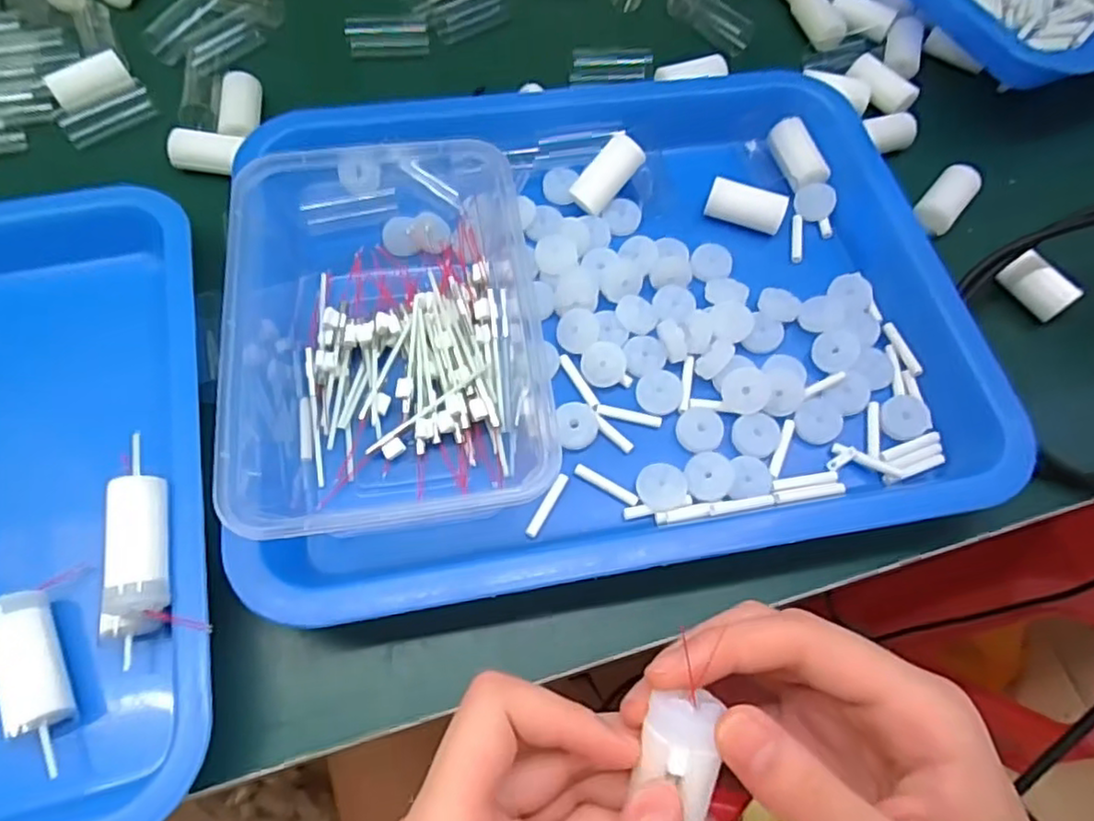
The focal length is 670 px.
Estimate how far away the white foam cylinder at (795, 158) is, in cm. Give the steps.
Edge pixels: (784, 118), (821, 182)
Actual size ≈ 4.1 cm
Size in the image = √((821 - 784)² + (182 - 118)²) = 74 px
Distance from the camera = focal length · actual size / size in the image = 670 · 4.1 / 74 = 37.1 cm
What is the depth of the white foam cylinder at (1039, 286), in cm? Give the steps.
Edge pixels: (1012, 261), (1065, 310)
Actual size ≈ 3.7 cm
Size in the image = √((1065 - 1012)² + (310 - 261)²) = 72 px
Distance from the camera = focal length · actual size / size in the image = 670 · 3.7 / 72 = 34.4 cm
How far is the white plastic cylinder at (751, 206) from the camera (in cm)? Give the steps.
Edge pixels: (708, 195), (784, 217)
Actual size ≈ 4.2 cm
Size in the image = √((784 - 708)² + (217 - 195)²) = 79 px
Distance from the camera = focal length · actual size / size in the image = 670 · 4.2 / 79 = 35.6 cm
